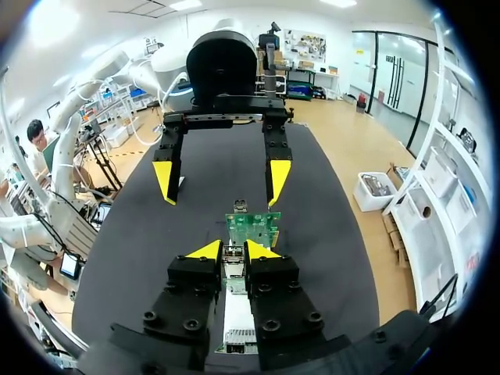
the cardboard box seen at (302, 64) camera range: 3.050 m
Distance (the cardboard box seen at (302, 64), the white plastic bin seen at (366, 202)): 3.664 m
